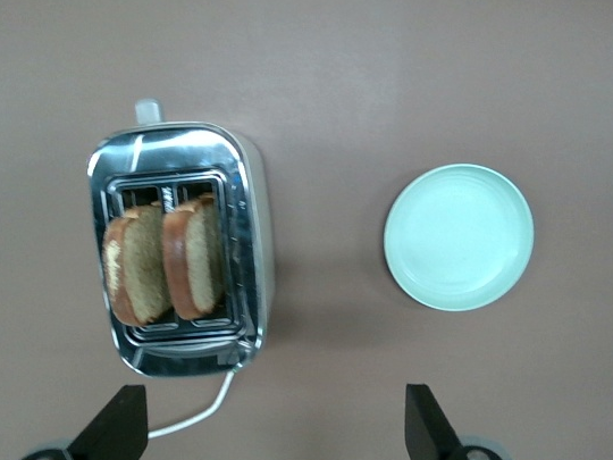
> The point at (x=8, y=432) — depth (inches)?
About 25.4 in
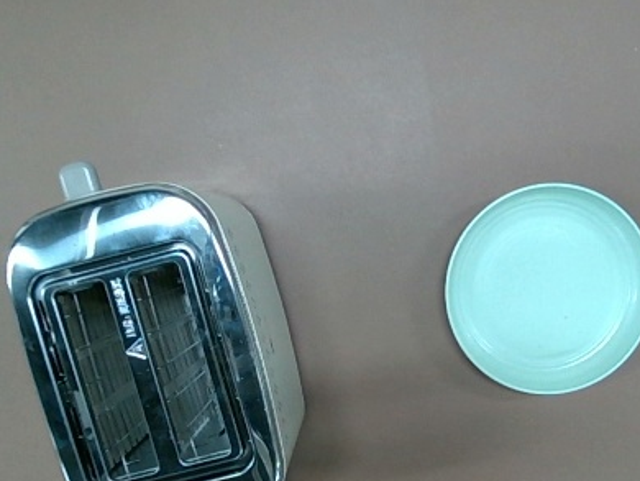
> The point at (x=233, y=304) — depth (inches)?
About 17.1 in
